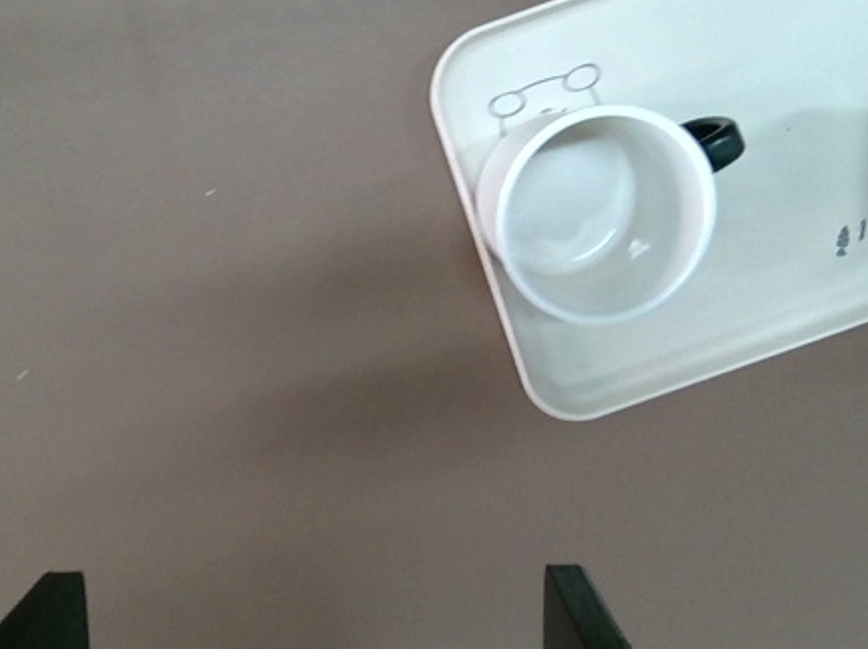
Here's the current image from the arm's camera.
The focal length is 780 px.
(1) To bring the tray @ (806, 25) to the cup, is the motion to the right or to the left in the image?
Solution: Left.
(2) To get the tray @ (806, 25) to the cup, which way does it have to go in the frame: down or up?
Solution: Down.
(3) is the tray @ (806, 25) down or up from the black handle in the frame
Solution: Up.
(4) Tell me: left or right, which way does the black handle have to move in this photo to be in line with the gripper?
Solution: Left.
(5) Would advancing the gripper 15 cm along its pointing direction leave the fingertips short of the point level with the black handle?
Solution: Yes.
